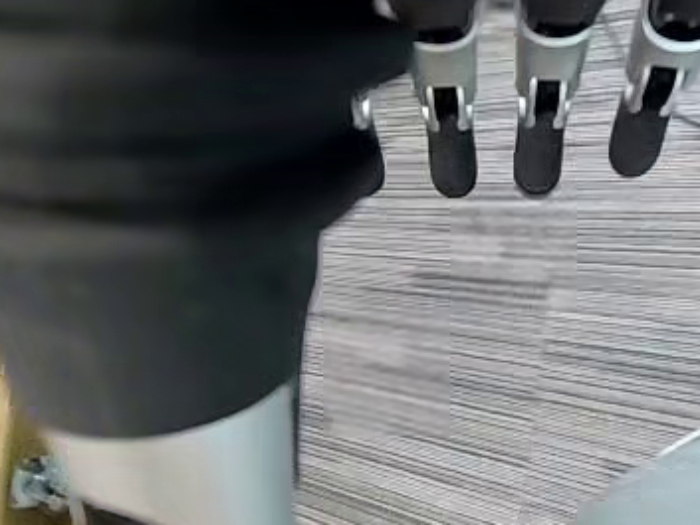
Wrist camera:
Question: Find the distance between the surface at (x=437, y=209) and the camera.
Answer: About 81.9 centimetres.

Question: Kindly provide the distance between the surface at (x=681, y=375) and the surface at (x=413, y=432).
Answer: About 33.4 centimetres.

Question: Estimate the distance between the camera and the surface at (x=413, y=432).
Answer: About 78.7 centimetres.

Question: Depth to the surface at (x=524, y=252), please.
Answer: About 73.0 centimetres.

